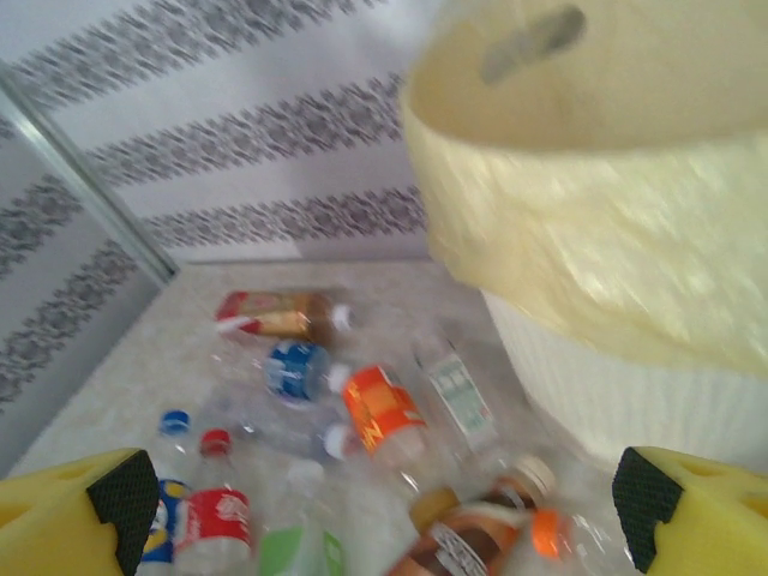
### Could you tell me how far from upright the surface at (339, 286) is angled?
90 degrees

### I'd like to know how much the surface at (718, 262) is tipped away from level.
68 degrees

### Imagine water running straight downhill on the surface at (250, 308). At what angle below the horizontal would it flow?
5 degrees

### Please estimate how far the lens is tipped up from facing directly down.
50 degrees

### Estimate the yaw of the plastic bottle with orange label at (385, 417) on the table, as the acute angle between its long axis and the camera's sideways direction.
64 degrees

